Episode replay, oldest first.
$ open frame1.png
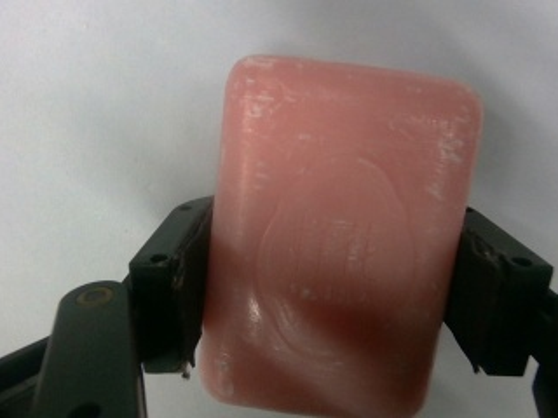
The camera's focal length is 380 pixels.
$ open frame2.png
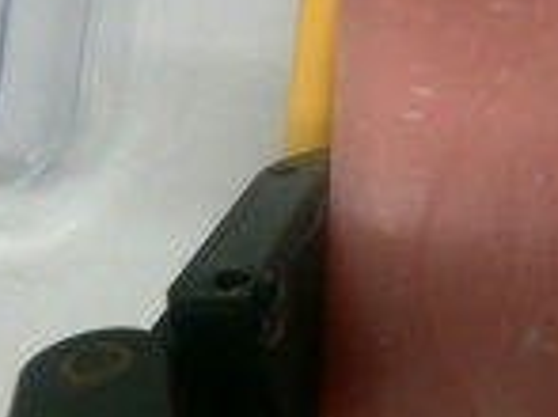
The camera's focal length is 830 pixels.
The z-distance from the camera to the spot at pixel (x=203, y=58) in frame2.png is 16.4 centimetres.
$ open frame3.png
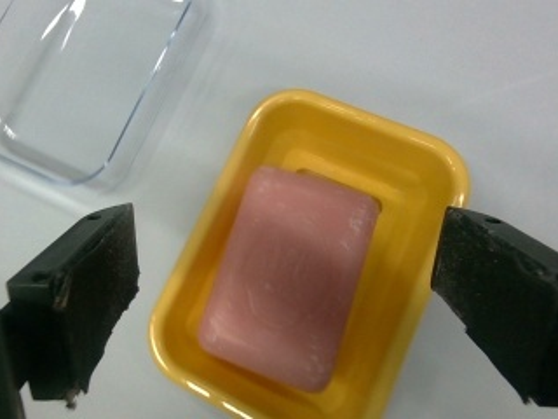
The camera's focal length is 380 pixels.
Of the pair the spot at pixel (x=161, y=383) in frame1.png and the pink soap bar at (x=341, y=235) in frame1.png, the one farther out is the spot at pixel (x=161, y=383) in frame1.png.
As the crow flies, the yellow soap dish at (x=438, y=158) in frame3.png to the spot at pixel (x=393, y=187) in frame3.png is 2.7 centimetres.
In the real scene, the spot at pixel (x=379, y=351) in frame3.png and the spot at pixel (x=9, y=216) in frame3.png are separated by 19.8 centimetres, point to point.
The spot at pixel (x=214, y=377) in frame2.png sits 6.8 centimetres from the camera.
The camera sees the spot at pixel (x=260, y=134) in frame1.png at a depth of 6.6 centimetres.
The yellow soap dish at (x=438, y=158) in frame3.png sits 15.3 centimetres from the camera.
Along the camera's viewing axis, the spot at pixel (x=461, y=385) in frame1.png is 11.4 centimetres out.
